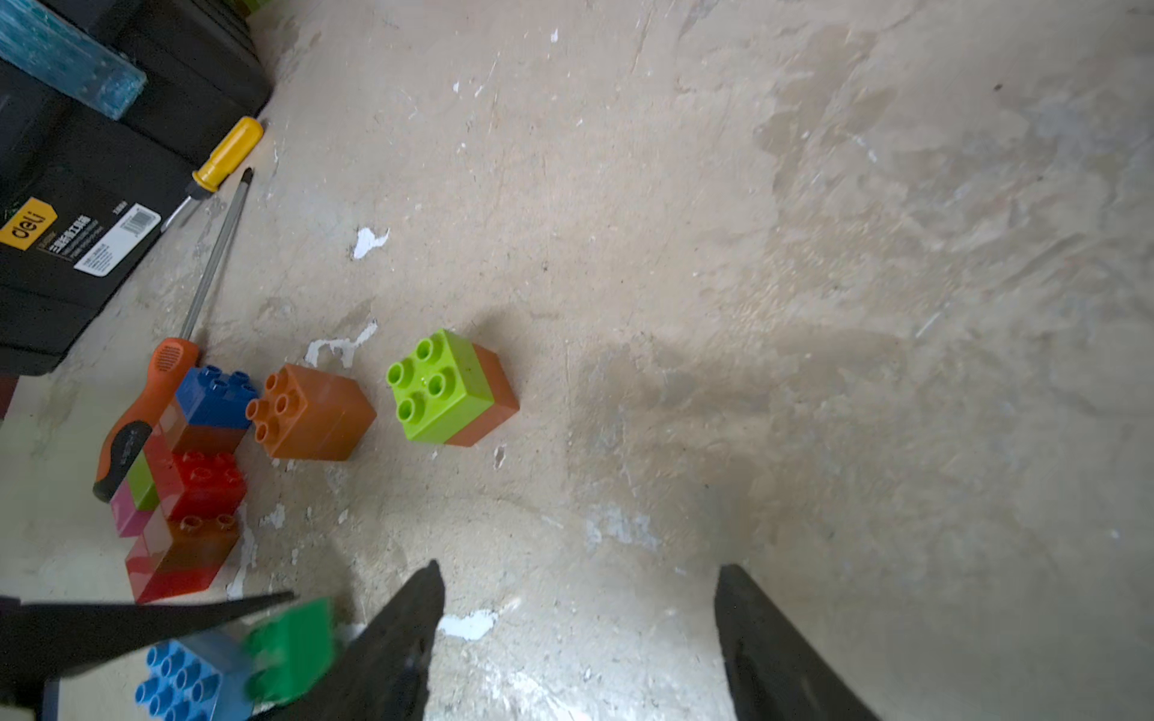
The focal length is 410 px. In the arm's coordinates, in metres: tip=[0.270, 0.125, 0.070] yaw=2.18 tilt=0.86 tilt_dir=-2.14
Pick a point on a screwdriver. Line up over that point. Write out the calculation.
Screwdriver: pixel (135, 431)
Where the gripper would land: (645, 557)
Offset right in the picture ≈ -0.341 m
Offset up in the picture ≈ 0.059 m
Picture right, in the arm's axes = (cos(yaw), sin(yaw)) = (cos(2.18), sin(2.18)) = (-0.572, 0.820)
Picture up, in the arm's axes = (-sin(yaw), cos(yaw)) = (-0.820, -0.572)
Move = offset right × picture right + offset up × picture up = -0.341 × (-0.572, 0.820) + 0.059 × (-0.820, -0.572) = (0.147, -0.313) m
Target = tip + move = (0.270, 0.125) + (0.147, -0.313) = (0.417, -0.188) m
Distance to move = √(0.147² + (-0.313)²) = 0.346 m
Lined up to begin with (within 0.02 m)? 0.346 ≥ 0.02, so no
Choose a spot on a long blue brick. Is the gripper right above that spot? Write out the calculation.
Long blue brick: pixel (186, 678)
Where the gripper would land: (645, 557)
Offset right in the picture ≈ -0.230 m
Offset up in the picture ≈ -0.061 m
Picture right, in the arm's axes = (cos(yaw), sin(yaw)) = (cos(2.18), sin(2.18)) = (-0.572, 0.820)
Picture up, in the arm's axes = (-sin(yaw), cos(yaw)) = (-0.820, -0.572)
Move = offset right × picture right + offset up × picture up = -0.230 × (-0.572, 0.820) + (-0.061) × (-0.820, -0.572) = (0.182, -0.154) m
Target = tip + move = (0.270, 0.125) + (0.182, -0.154) = (0.452, -0.029) m
Distance to move = √(0.182² + (-0.154)²) = 0.238 m
Lined up (within 0.02 m)? 0.238 ≥ 0.02, so no
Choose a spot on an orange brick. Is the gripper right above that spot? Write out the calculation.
Orange brick: pixel (313, 411)
Where the gripper would land: (645, 557)
Offset right in the picture ≈ -0.148 m
Offset up in the picture ≈ 0.055 m
Picture right, in the arm's axes = (cos(yaw), sin(yaw)) = (cos(2.18), sin(2.18)) = (-0.572, 0.820)
Picture up, in the arm's axes = (-sin(yaw), cos(yaw)) = (-0.820, -0.572)
Move = offset right × picture right + offset up × picture up = -0.148 × (-0.572, 0.820) + 0.055 × (-0.820, -0.572) = (0.040, -0.153) m
Target = tip + move = (0.270, 0.125) + (0.040, -0.153) = (0.310, -0.028) m
Distance to move = √(0.040² + (-0.153)²) = 0.158 m
Lined up (within 0.02 m)? 0.158 ≥ 0.02, so no
